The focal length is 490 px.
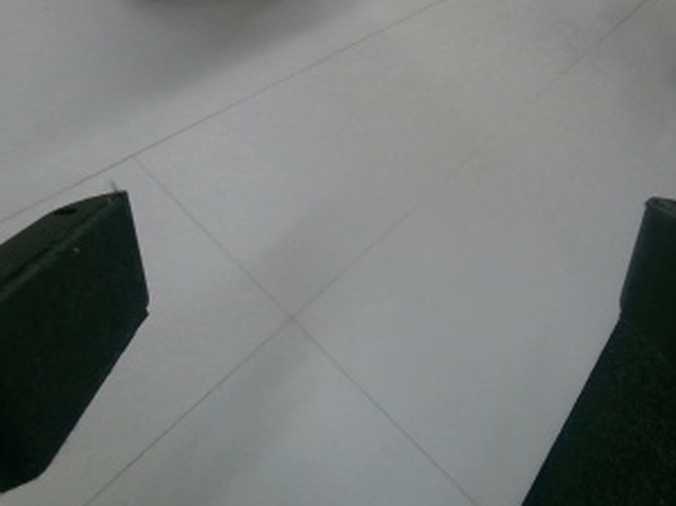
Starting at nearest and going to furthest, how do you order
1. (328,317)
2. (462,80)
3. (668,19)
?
(328,317) < (462,80) < (668,19)

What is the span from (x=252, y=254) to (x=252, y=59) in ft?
0.362

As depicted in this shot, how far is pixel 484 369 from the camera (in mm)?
198

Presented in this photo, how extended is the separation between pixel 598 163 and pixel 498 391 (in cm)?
17.2

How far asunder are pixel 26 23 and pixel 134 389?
0.171m

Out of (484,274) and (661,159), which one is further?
(661,159)

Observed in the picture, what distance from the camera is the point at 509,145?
0.893 feet

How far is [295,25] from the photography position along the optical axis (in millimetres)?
268

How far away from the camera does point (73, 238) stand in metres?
0.071

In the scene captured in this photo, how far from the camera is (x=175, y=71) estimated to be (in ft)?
0.748

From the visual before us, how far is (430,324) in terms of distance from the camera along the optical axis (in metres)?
0.200

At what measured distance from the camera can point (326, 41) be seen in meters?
0.269

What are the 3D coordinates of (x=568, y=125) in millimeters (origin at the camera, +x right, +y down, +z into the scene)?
(143, -79, 300)

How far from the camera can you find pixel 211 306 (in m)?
0.178

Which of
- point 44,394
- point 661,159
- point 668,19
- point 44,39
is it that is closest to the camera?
point 44,394

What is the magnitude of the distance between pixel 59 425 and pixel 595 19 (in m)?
0.449

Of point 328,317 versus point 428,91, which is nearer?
point 328,317

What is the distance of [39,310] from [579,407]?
0.206 meters

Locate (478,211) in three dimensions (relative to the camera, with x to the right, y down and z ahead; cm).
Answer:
(6.9, -2.1, 24.0)

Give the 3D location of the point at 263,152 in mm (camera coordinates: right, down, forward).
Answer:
(-33, -45, 219)

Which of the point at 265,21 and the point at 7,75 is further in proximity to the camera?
the point at 265,21

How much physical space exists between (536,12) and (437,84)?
0.470 feet

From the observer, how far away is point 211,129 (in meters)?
0.217
